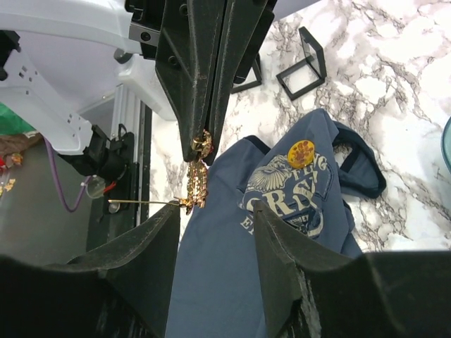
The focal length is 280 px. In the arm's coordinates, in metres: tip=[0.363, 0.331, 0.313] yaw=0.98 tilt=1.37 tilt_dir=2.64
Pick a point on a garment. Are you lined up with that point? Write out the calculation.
Garment: pixel (216, 303)
Where the gripper would land, going straight down: (216, 207)
Offset right in the image ≈ -0.137 m
Offset up in the image ≈ -0.038 m
Image right, in the arm's axes = (cos(yaw), sin(yaw)) = (cos(0.98), sin(0.98)) = (0.557, 0.830)
Image up, in the arm's axes = (-sin(yaw), cos(yaw)) = (-0.830, 0.557)
Move = offset right × image right + offset up × image up = -0.137 × (0.557, 0.830) + (-0.038) × (-0.830, 0.557) = (-0.045, -0.135) m
Target = tip + move = (0.363, 0.331) + (-0.045, -0.135) = (0.318, 0.196) m
Length of the move = √((-0.045)² + (-0.135)²) = 0.142 m
Lined up (within 0.02 m)? 0.142 ≥ 0.02, so no
